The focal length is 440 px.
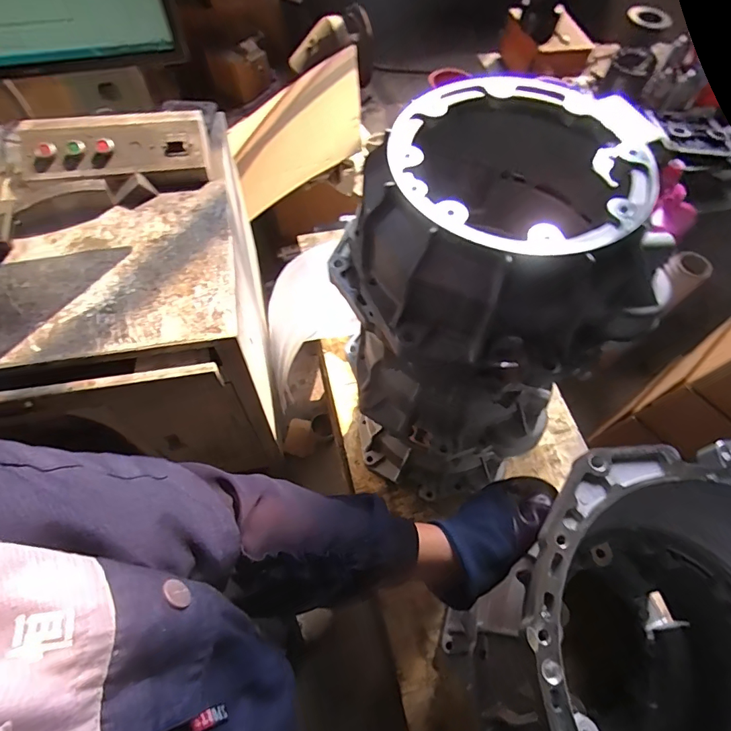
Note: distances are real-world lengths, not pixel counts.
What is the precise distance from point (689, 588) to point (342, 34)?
2120 mm

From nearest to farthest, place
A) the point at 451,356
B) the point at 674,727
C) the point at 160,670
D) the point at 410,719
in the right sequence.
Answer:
the point at 160,670 < the point at 451,356 < the point at 674,727 < the point at 410,719

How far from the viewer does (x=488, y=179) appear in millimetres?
569

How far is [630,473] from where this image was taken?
1.302 feet

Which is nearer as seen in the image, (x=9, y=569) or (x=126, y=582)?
(x=9, y=569)

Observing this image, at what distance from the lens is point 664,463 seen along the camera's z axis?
402 millimetres

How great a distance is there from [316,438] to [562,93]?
1.188 m

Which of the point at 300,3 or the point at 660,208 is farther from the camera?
the point at 300,3

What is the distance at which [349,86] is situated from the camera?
1.446m

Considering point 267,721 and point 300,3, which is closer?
point 267,721

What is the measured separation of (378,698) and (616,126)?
1089mm

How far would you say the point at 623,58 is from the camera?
1.223m

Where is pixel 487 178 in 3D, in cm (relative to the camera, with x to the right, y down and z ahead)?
(15.9, -24.4, 56.8)

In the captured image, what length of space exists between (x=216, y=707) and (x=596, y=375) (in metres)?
1.685

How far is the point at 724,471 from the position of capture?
39.9 cm

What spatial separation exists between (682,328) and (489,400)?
1331mm

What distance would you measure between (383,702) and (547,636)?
2.532 ft

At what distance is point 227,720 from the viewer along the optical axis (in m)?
0.221

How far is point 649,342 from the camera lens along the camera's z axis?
1.581 m

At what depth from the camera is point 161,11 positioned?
71.3 centimetres

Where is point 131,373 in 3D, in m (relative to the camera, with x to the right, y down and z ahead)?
(-0.359, 0.013, 0.669)

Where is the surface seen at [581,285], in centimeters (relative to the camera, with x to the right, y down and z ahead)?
(19.0, -7.0, 38.4)

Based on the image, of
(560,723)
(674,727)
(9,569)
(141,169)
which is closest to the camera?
(9,569)
